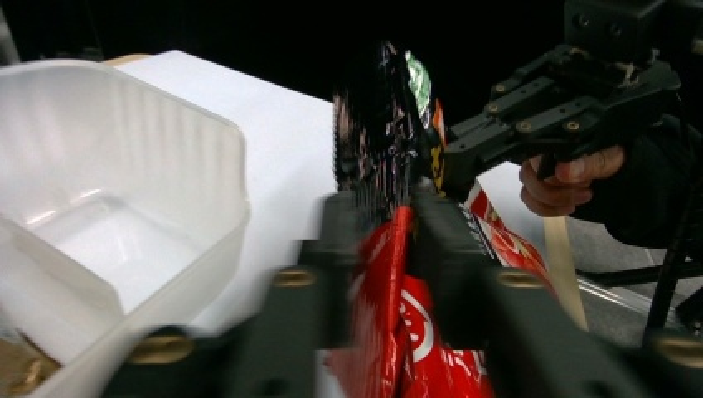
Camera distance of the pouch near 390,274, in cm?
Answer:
About 9.3 cm
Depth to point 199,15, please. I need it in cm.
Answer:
About 131.5 cm
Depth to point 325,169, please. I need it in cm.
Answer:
About 33.9 cm
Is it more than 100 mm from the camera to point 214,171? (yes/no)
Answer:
Yes
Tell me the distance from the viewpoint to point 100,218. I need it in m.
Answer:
About 0.240 m
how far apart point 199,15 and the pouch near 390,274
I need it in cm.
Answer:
About 151.7 cm
